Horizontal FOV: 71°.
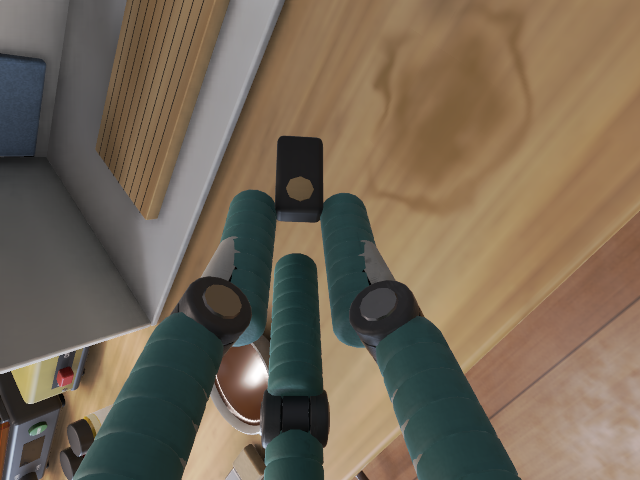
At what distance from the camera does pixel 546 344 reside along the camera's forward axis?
39.65 inches

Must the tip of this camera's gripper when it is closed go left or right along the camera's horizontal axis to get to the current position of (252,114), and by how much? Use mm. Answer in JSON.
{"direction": "left", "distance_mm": 34}

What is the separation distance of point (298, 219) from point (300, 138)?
25 millimetres

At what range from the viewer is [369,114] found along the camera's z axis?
21.5 cm

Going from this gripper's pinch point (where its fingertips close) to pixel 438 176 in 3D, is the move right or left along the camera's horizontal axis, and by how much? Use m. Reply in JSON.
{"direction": "right", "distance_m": 0.058}

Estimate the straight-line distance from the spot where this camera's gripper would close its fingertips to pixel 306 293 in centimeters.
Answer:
1.2

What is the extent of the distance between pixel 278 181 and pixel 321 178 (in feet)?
0.041

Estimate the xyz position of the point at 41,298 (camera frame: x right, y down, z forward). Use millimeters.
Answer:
(-213, 45, 344)

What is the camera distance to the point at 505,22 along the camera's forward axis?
0.556 ft

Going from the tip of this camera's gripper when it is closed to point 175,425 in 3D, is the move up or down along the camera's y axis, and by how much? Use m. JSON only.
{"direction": "down", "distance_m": 0.023}

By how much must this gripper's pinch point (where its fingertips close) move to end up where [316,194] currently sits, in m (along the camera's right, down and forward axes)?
(0.005, -0.017, 0.000)

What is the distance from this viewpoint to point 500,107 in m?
0.175

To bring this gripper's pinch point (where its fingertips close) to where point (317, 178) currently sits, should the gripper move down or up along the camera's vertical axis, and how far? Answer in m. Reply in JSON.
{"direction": "up", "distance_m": 0.022}

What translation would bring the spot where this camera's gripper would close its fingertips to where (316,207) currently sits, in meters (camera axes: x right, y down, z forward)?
(0.005, -0.013, -0.002)

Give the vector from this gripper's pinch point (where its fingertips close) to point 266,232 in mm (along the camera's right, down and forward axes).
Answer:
(-7, -6, -14)

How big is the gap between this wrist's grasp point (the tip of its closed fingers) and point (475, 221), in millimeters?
94

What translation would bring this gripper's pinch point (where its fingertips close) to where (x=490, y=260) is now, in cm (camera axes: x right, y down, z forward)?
(7.7, 0.5, 5.8)

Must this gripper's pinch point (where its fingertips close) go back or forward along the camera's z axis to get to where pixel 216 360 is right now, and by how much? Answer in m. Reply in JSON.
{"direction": "back", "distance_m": 0.048}

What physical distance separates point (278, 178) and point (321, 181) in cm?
1.3

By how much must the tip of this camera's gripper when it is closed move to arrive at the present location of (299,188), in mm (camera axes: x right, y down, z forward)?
(1, -19, -1)
